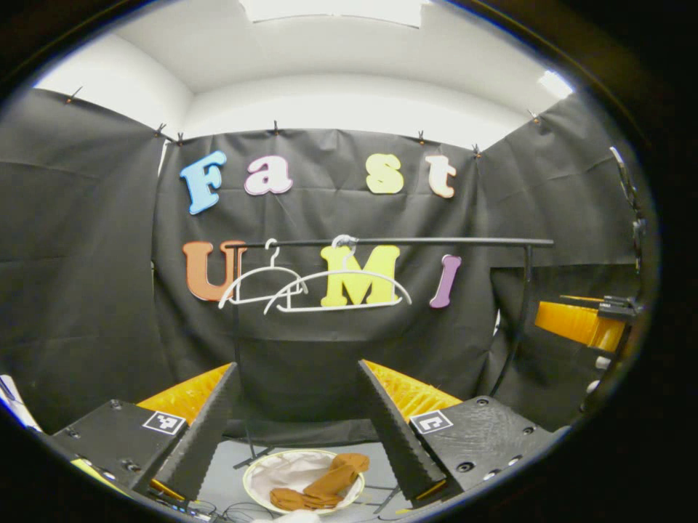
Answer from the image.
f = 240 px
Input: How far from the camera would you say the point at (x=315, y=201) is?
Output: 93.9 cm.
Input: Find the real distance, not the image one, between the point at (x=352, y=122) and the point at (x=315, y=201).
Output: 56.6 cm.
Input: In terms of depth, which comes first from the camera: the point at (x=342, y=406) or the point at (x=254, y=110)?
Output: The point at (x=342, y=406).
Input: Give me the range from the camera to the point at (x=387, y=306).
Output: 96.9 cm.
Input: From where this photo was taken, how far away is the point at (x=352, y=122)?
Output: 101.1 cm.
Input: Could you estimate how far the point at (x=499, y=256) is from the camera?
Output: 92.2 cm.
